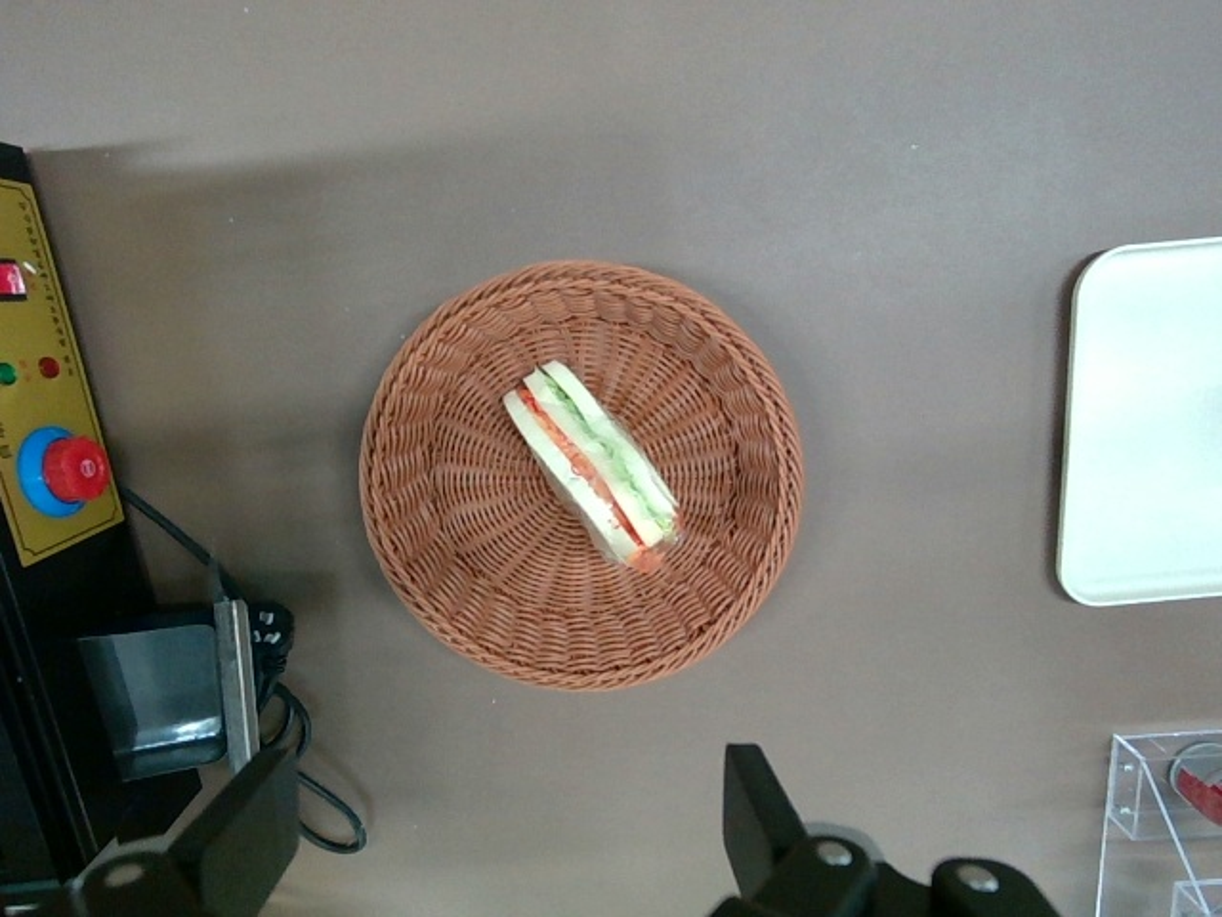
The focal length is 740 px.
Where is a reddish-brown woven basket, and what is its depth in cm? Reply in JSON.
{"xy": [482, 553], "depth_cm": 53.8}
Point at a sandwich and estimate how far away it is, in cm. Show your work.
Position in the image: (592, 459)
Edge pixels: (560, 494), (633, 442)
Span in pixels = sqrt((633 - 560)^2 + (494 - 442)^2) = 90 px
Actual span ≈ 5.3 cm
Depth = focal length * actual span / span in pixels = 740 * 5.3 / 90 = 43.6 cm
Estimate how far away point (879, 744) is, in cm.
59.0
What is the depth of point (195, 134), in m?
0.482
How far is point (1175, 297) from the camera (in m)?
0.511
